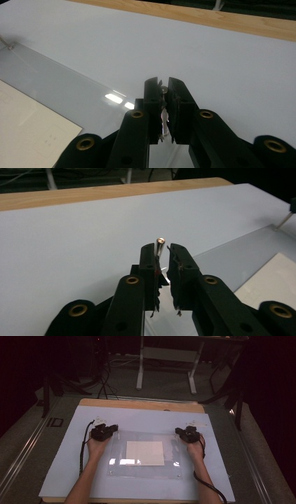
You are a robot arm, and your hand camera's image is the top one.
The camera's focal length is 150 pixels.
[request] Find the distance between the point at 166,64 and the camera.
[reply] about 20.2 centimetres
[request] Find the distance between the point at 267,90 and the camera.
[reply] about 16.0 centimetres
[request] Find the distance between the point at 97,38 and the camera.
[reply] about 25.9 centimetres
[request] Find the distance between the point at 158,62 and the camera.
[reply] about 20.5 centimetres
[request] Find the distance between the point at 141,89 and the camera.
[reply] about 17.9 centimetres
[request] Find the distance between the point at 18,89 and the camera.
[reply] about 20.5 centimetres
